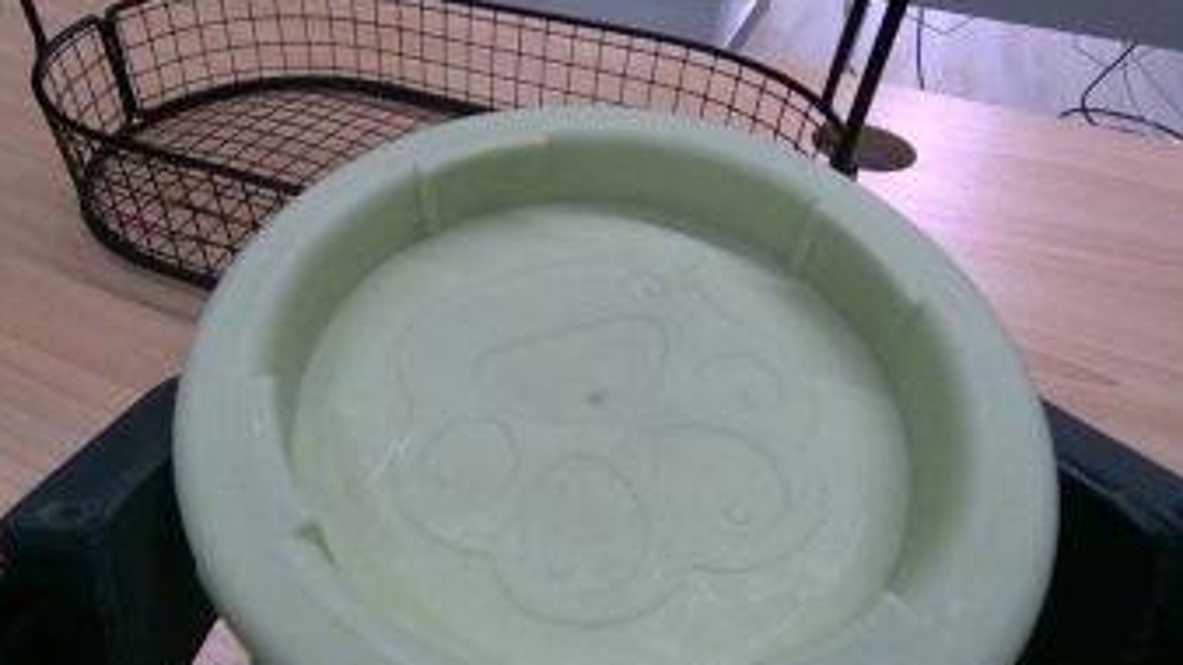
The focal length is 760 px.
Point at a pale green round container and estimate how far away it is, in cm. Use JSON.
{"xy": [617, 481], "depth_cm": 7.1}
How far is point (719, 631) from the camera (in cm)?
6.2
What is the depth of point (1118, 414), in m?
0.249
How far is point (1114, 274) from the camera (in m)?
0.305
